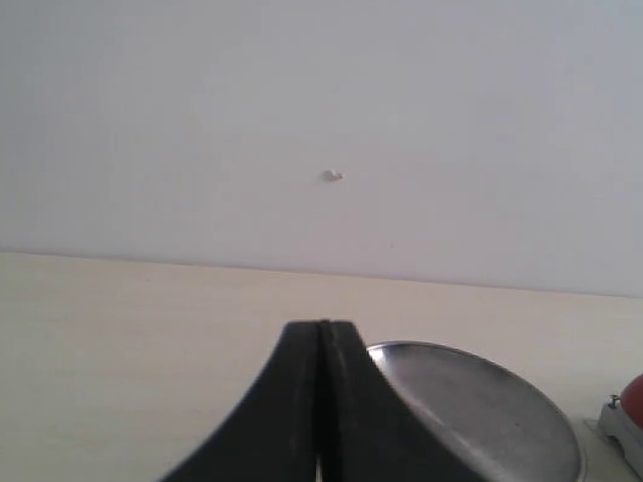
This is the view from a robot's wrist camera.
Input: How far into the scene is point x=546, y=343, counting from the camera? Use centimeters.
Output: about 66.2 cm
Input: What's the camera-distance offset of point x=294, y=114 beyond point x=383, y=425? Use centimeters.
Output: about 56.3 cm
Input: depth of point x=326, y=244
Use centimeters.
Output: about 71.8 cm
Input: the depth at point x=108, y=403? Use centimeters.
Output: about 46.5 cm
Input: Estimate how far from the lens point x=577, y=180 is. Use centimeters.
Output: about 72.9 cm
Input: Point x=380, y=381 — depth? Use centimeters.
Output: about 9.4 cm
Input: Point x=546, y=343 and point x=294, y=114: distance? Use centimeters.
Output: about 36.7 cm
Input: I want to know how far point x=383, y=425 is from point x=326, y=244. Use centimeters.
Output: about 63.7 cm
